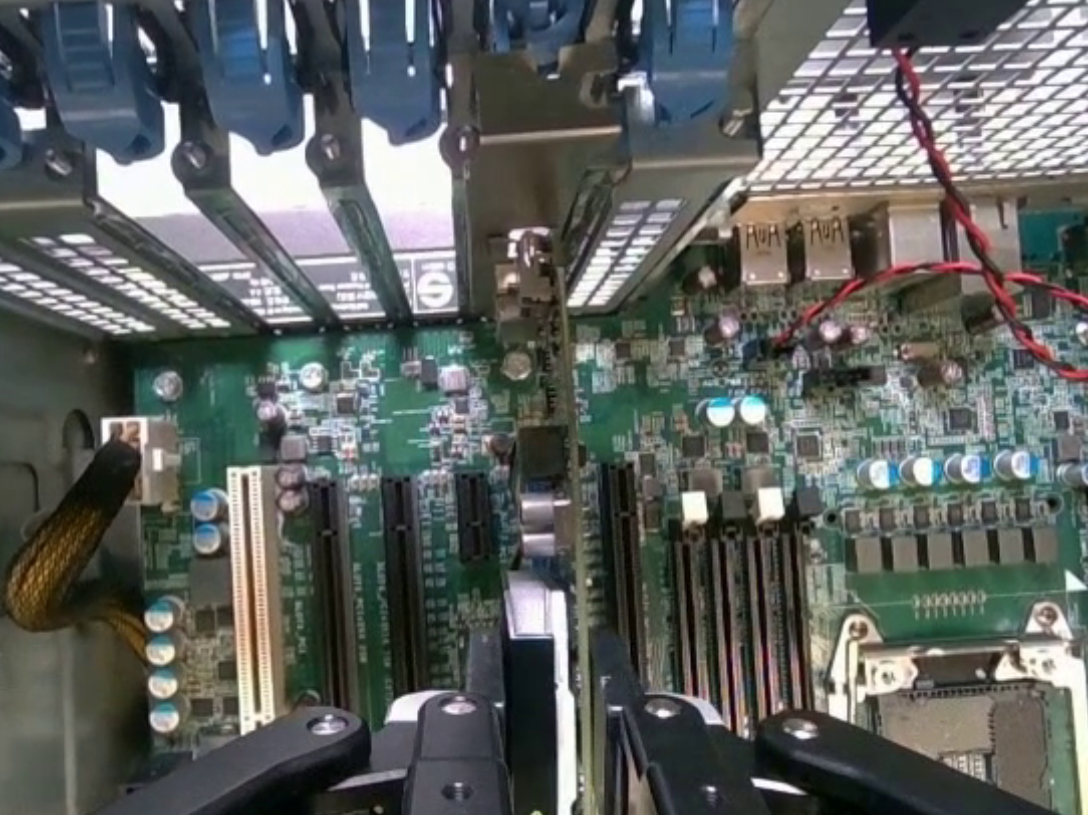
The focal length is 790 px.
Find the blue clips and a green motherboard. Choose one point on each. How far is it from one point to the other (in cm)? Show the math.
Blue clips: at (239, 59), depth ≈ 10.4 cm
Green motherboard: at (803, 462), depth ≈ 22.7 cm
Difference in the image plane ≈ 13.7 cm
Depth difference = 22.7 - 10.4 = 12.3 cm
Straight-line distance = √(difference in the image plane² + depth difference²) = √(13.7² + 12.3²) = 18.4 cm
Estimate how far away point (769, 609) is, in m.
0.22
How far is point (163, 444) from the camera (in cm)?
21.4
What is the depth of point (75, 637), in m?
0.20
